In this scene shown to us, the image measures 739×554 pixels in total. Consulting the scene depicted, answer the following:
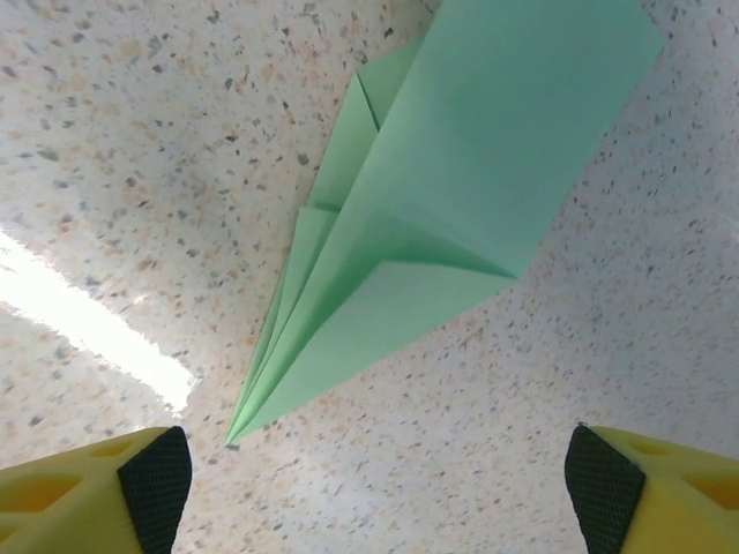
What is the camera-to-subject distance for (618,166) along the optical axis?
195 millimetres

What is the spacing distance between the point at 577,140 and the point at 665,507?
15.3 centimetres

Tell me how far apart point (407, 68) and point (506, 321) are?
0.113 m

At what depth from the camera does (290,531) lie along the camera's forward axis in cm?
19.7

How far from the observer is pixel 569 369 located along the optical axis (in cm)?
22.8

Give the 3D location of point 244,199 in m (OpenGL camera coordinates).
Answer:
(-0.041, 0.026, -0.145)

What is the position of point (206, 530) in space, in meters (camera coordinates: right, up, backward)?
(-0.067, -0.101, -0.181)

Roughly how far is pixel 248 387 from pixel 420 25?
5.44 inches

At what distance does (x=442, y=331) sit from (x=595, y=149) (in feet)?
0.326

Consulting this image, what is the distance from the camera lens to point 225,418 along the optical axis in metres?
0.168

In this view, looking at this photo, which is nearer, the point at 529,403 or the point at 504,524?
the point at 529,403

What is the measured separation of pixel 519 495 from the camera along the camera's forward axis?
0.247 m

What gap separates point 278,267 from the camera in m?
0.156

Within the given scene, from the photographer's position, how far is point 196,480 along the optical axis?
0.172 metres

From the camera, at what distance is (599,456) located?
81mm

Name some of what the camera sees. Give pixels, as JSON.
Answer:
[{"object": "slim pale green paper plane", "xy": [449, 196]}]

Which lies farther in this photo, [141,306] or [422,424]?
[422,424]

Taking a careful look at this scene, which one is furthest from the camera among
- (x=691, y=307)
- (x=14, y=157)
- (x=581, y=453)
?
(x=691, y=307)
